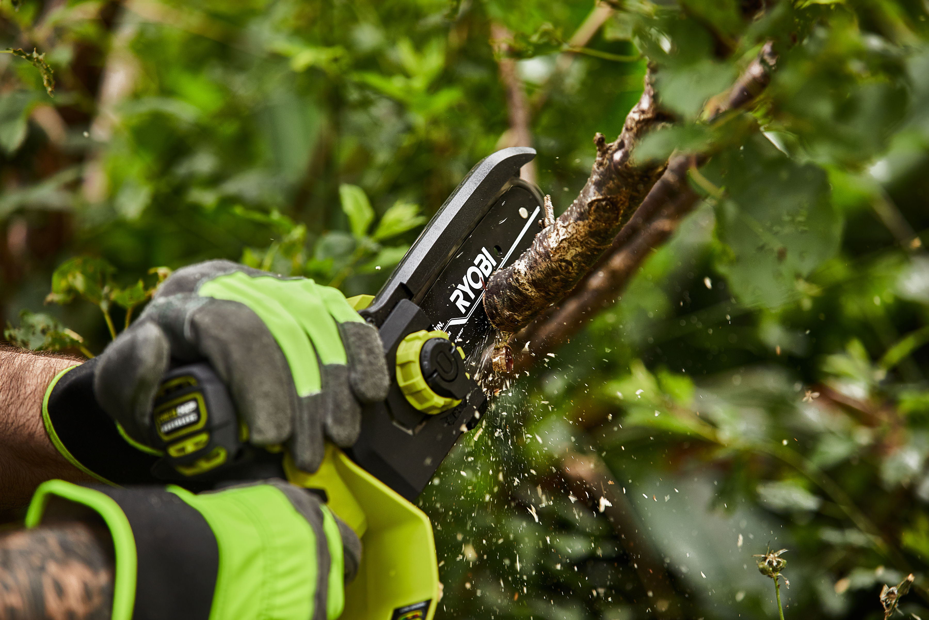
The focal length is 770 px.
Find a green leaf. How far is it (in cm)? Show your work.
Position in the image: (772, 221)
Endpoints: (761, 136), (781, 303)
Size in the image = sqrt((781 - 761)^2 + (303 - 136)^2) = 168 px
True size ≈ 6.8 cm
Distance from the camera = focal length * true size / size in the image = 770 * 6.8 / 168 = 31.2 cm
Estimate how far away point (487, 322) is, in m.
0.459
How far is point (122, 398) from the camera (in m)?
0.333
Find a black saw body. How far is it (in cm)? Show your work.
Position in the image: (398, 317)
Endpoints: (202, 481), (540, 211)
Size in the image = sqrt((540 - 202)^2 + (481 - 211)^2) = 433 px
True size ≈ 23.4 cm
Distance from the camera = focal length * true size / size in the image = 770 * 23.4 / 433 = 41.6 cm
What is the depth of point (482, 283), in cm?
45.4
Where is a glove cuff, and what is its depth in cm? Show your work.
Position in the image: (90, 430)
Endpoints: (52, 379), (136, 483)
Size in the image = sqrt((136 - 52)^2 + (483 - 379)^2) = 134 px
True size ≈ 7.5 cm
Distance from the camera = focal length * true size / size in the image = 770 * 7.5 / 134 = 43.1 cm
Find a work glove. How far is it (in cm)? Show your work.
Position in the image: (252, 355)
Endpoints: (110, 344), (388, 377)
Size in the image = sqrt((388 - 110)^2 + (377 - 344)^2) = 280 px
True size ≈ 12.6 cm
Distance from the camera = focal length * true size / size in the image = 770 * 12.6 / 280 = 34.6 cm
